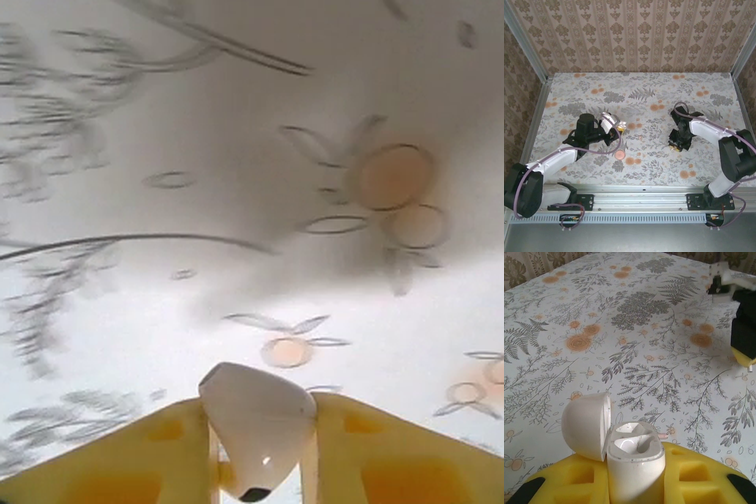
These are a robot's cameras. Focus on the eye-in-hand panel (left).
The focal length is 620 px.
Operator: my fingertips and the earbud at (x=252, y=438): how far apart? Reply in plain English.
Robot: Measured at the fingertips, my distance to the earbud at (x=252, y=438) is 16 mm.
